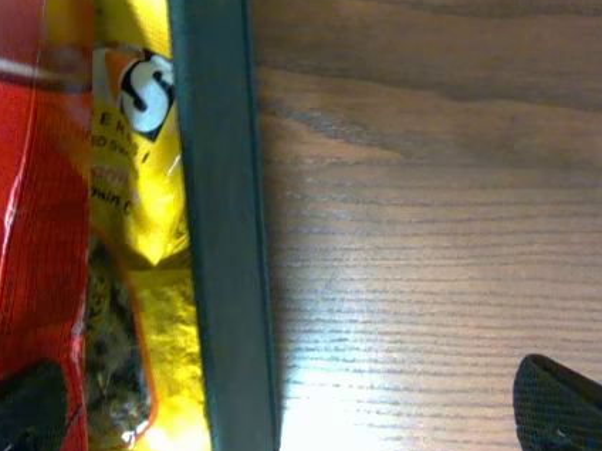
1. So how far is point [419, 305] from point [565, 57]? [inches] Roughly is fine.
approx. 4 inches
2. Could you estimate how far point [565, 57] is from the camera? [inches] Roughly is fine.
approx. 6 inches
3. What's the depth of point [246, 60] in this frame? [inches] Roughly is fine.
approx. 6 inches
